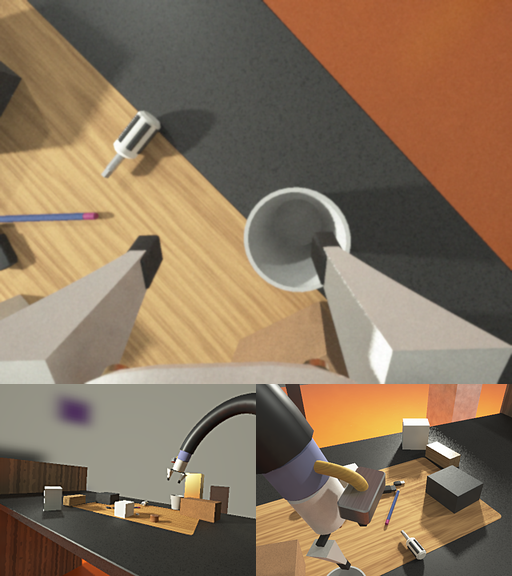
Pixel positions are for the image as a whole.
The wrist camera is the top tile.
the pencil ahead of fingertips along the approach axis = 17.9 centimeters
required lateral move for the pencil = left
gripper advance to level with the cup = 12.9 centimeters
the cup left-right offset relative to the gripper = right 4.5 centimeters
